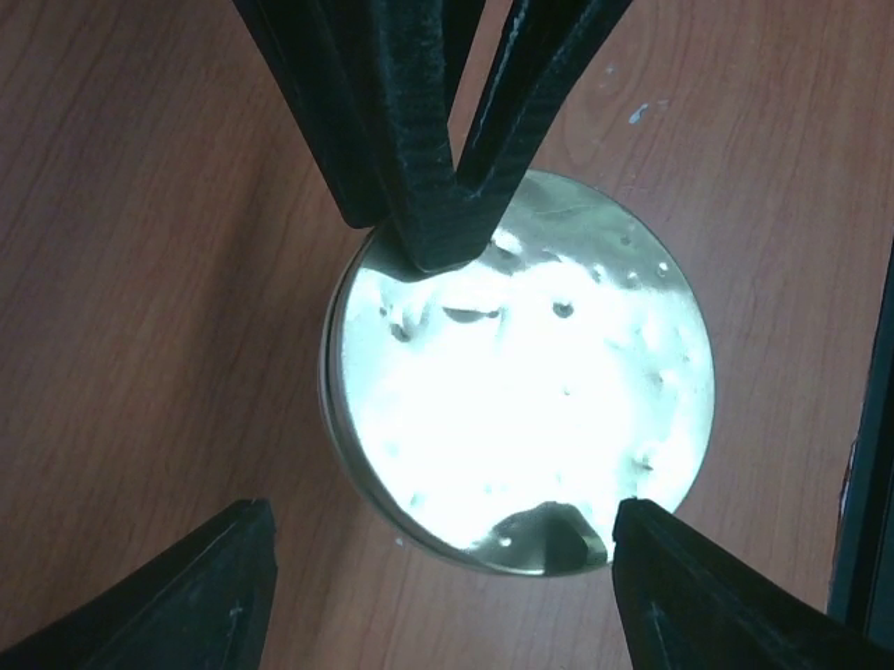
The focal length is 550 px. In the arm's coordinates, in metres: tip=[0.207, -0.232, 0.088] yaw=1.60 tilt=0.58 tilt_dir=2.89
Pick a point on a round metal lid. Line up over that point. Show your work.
Round metal lid: at (525, 390)
Spot straight below the gripper: (445, 534)
Gap right in the image ≈ 0.015 m
Gap up in the image ≈ 0.026 m
Image right, in the arm's axes = (cos(yaw), sin(yaw)) = (cos(1.60), sin(1.60)) = (-0.029, 1.000)
Image up, in the arm's axes = (-sin(yaw), cos(yaw)) = (-1.000, -0.029)
Move = gap right · image right + gap up · image up = 0.015 · (-0.029, 1.000) + 0.026 · (-1.000, -0.029) = (-0.026, 0.014) m
Target = tip + move = (0.207, -0.232) + (-0.026, 0.014) = (0.181, -0.218) m
Distance to move = √((-0.026)² + 0.014²) = 0.030 m
Lined up already (within 0.02 m)? 0.030 ≥ 0.02, so no
